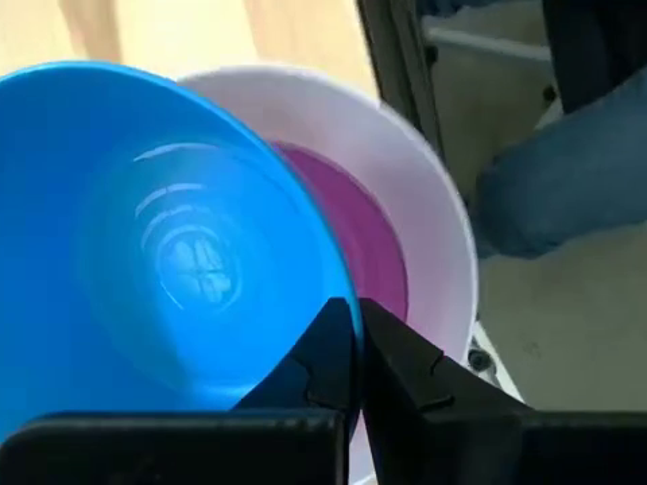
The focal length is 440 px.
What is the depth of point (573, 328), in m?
1.089
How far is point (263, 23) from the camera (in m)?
0.213
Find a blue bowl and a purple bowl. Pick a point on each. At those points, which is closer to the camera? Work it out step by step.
Blue bowl: pixel (131, 257), depth ≈ 14.6 cm
Purple bowl: pixel (364, 240), depth ≈ 19.3 cm
Compare the depths: 14.6 < 19.3
Closer: blue bowl
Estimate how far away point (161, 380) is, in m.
0.149
